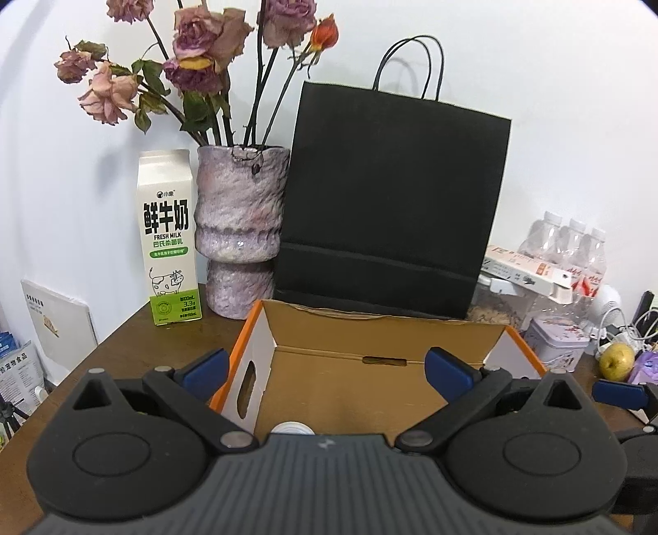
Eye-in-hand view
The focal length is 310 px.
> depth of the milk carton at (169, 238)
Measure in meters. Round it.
About 0.35 m.
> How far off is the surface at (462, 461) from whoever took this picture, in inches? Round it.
Estimated at 2 in.
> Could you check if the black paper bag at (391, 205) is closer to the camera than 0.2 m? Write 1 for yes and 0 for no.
0
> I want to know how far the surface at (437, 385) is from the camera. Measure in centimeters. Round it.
Close to 12 cm.
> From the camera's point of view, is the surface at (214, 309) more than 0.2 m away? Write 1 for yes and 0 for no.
1
